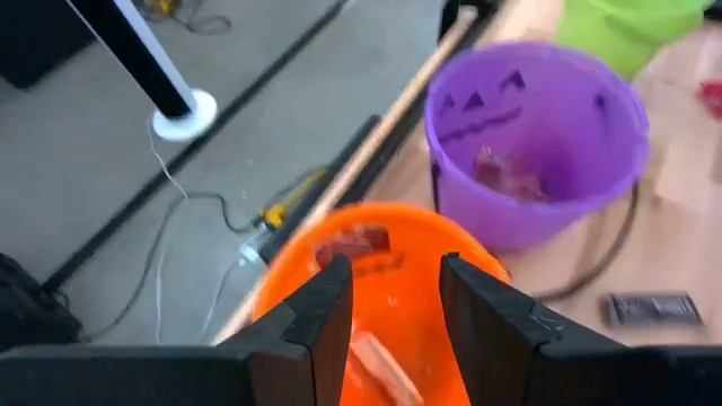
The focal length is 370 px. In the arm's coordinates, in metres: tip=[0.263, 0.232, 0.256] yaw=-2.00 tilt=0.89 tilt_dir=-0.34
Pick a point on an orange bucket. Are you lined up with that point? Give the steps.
Orange bucket: at (384, 265)
Spot straight below the gripper: (408, 372)
Error right in the picture ≈ -0.016 m
Error up in the picture ≈ 0.083 m
Picture right, in the arm's axes = (cos(yaw), sin(yaw)) = (cos(-2.00), sin(-2.00)) = (-0.416, -0.909)
Picture up, in the arm's axes = (-sin(yaw), cos(yaw)) = (0.909, -0.416)
Move = error right · picture right + error up · picture up = -0.016 · (-0.416, -0.909) + 0.083 · (0.909, -0.416) = (0.082, -0.020) m
Target = tip + move = (0.263, 0.232) + (0.082, -0.020) = (0.345, 0.212) m
Length of the move = √(0.082² + (-0.020)²) = 0.084 m
Lined up (within 0.02 m)? 0.084 ≥ 0.02, so no
